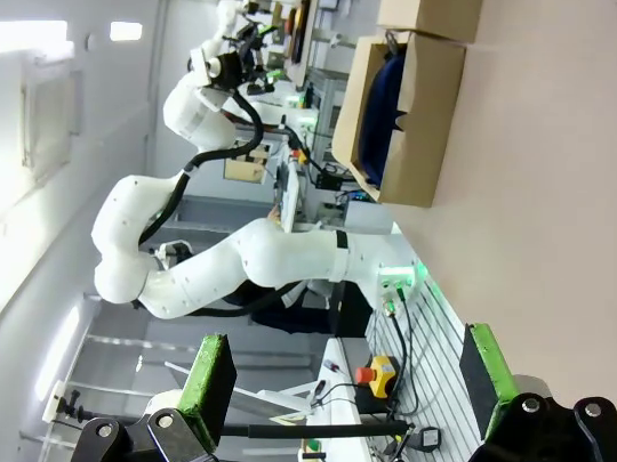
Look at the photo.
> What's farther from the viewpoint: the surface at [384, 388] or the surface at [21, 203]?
the surface at [21, 203]
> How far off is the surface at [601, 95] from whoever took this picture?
0.9 ft
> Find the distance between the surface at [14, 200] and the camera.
6.9 ft
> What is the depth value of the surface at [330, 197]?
8.7 ft
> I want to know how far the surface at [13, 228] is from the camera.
6.9 ft
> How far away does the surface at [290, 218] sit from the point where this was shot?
8.3 ft
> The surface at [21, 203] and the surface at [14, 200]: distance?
0.3 ft
